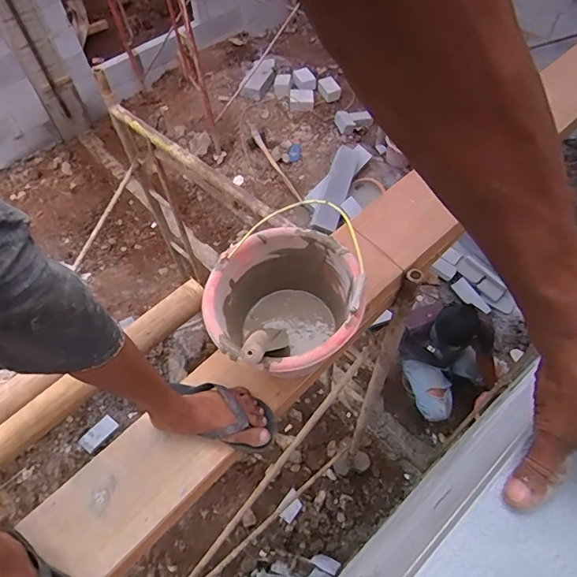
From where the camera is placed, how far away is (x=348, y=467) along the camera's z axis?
7.091 ft

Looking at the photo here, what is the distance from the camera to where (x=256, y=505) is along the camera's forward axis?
2.128 meters

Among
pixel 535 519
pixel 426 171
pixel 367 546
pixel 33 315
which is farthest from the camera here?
pixel 367 546

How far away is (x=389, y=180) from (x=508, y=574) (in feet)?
8.843

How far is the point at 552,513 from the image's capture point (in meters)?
0.270

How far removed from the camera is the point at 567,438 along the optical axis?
0.257 metres

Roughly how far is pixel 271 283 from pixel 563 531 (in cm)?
70.6

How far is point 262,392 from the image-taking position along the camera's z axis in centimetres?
87.0

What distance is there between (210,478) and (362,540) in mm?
1569

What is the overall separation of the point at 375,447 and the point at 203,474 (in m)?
1.674

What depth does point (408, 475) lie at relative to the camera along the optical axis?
7.184ft

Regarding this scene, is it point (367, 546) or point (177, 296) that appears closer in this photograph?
point (177, 296)

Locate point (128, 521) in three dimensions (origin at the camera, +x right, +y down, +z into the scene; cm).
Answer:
(-27.1, 39.5, 76.0)

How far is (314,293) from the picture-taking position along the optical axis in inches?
36.52

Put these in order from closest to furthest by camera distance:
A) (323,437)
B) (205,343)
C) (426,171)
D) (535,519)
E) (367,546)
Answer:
(426,171) → (535,519) → (367,546) → (323,437) → (205,343)

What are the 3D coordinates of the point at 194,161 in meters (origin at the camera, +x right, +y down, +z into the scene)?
(-0.272, -0.368, 1.296)

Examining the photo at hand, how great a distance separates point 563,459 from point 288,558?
2.112m

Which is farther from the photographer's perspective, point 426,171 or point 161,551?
point 161,551

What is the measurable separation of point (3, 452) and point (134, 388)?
1.078ft

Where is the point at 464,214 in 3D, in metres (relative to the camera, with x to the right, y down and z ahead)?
(0.092, -0.039, 0.234)

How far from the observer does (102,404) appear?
2361 millimetres

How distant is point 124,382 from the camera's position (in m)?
0.690

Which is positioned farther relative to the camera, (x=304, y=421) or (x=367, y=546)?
(x=304, y=421)
